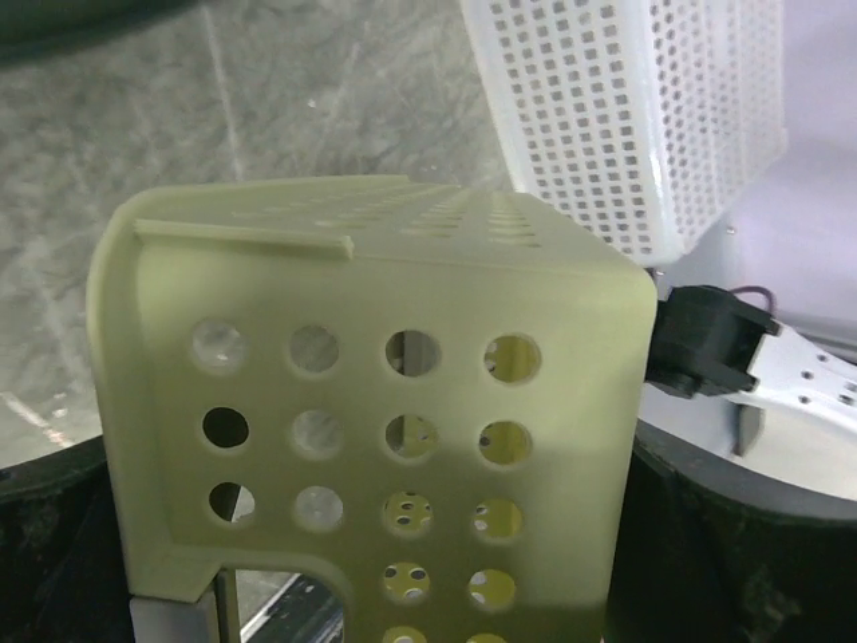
Question: What is the depth gap between the gripper fingertips and the grey perforated basket located at (638, 107), along the approach direction only?
a: 0.239m
b: 0.435m
Answer: a: 0.239m

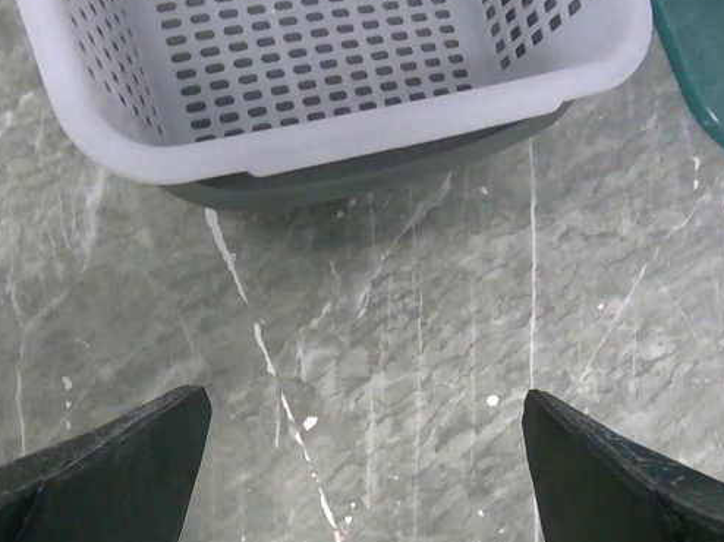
Question: What is the depth gap between the gripper fingertips and the white perforated basket located at (181, 81), along the approach direction only?
a: 0.455m
b: 0.229m
c: 0.115m
Answer: b: 0.229m

